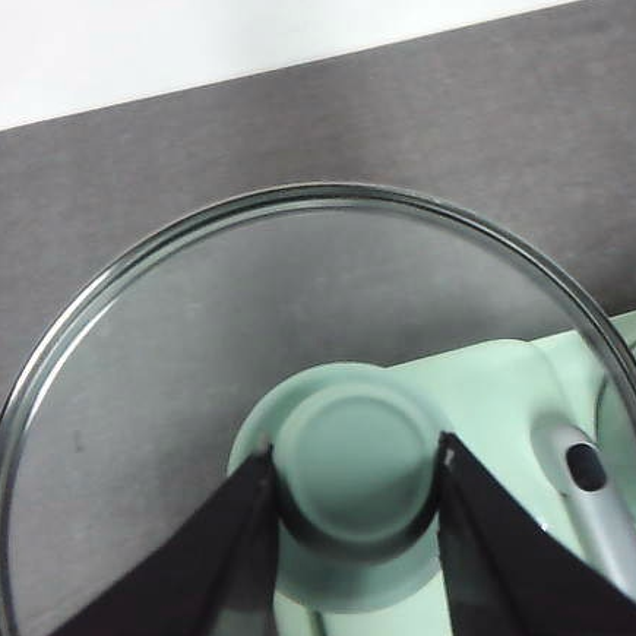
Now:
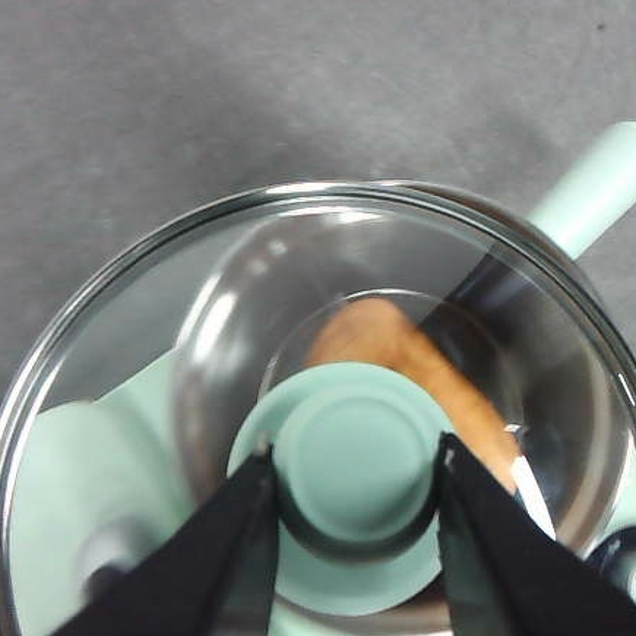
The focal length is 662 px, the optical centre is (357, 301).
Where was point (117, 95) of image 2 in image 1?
[532, 136]
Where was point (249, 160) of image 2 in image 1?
[623, 214]
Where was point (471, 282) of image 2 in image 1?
out of view
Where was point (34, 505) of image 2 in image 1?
[495, 395]
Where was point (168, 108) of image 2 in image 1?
[569, 157]
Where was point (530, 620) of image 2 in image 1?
on the gripper
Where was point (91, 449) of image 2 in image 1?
[535, 374]
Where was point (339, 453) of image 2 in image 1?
moved
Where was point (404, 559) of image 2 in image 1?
moved
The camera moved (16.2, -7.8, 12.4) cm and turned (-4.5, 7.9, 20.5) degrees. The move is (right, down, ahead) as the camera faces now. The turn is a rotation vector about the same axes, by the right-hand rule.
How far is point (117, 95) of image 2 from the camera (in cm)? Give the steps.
Match in image 1: (532, 136)
Lens distortion: small
With the camera's turn undone = (532, 136) rotated by (4.5, -7.9, -20.5) degrees = (365, 49)
Disparity in x = 365 - 117 = 248 px
Pixels from centre = 365 - 357 = 8 px
Depth = (focal length · move right - pixels from centre · move ahead) / disparity = (662 · 16.2 - 8 · 12.4) / 248 = (10724.4 - 99.2) / 248 = 10625.2 / 248 = 42.8 cm
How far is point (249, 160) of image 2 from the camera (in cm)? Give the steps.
Match in image 1: (623, 214)
Lens distortion: small
With the camera's turn undone = (623, 214) rotated by (4.5, -7.9, -20.5) degrees = (473, 96)
Disparity in x = 473 - 249 = 224 px
Pixels from centre = 473 - 357 = 116 px
Depth = (focal length · move right - pixels from centre · move ahead) / disparity = (662 · 16.2 - 116 · 12.4) / 224 = (10724.4 - 1438.4) / 224 = 9286 / 224 = 41.5 cm
